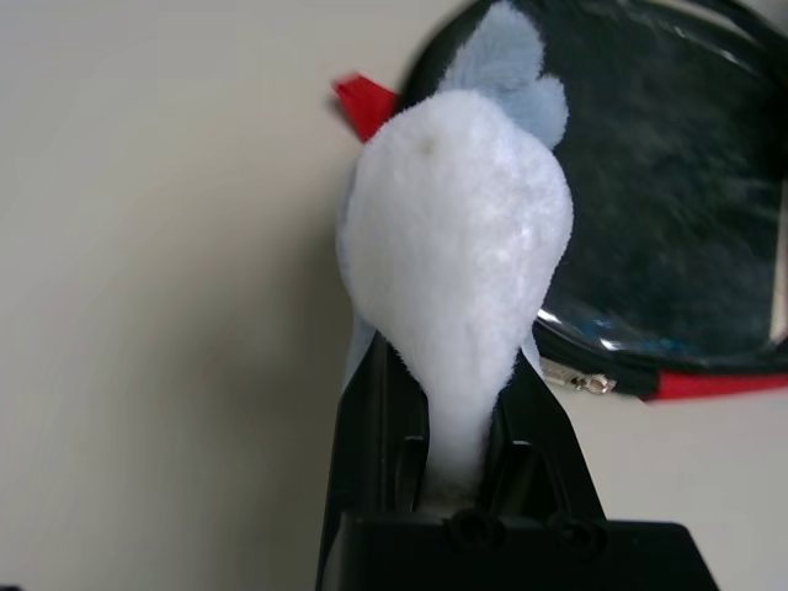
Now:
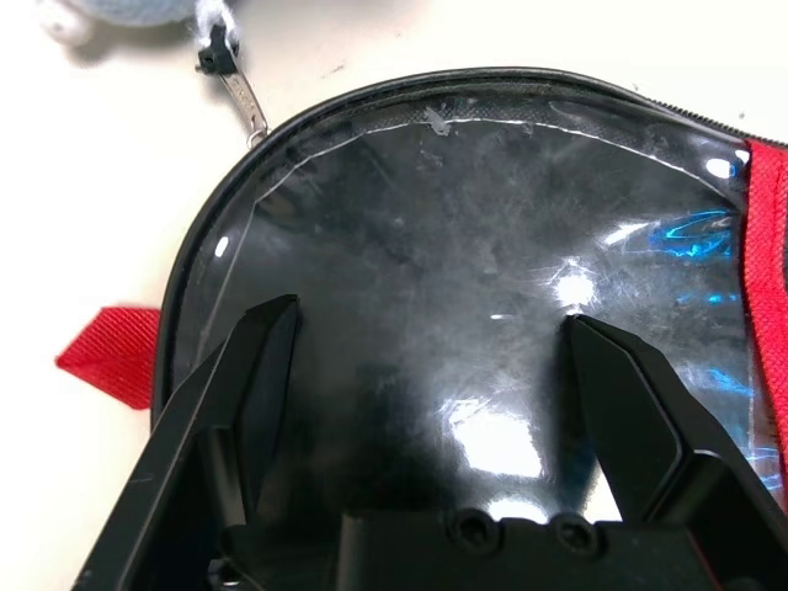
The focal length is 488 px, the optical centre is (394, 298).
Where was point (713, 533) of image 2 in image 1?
on the gripper
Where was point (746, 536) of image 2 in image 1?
on the gripper
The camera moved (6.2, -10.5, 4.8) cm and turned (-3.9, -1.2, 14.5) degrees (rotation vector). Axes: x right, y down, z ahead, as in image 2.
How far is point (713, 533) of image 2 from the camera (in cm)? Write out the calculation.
Same point in image 1: it moves with the camera, so can't triangulate
Depth by eye: about 7.7 cm
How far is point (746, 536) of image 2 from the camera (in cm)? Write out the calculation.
Same point in image 1: it moves with the camera, so can't triangulate
Depth by eye: about 7.1 cm
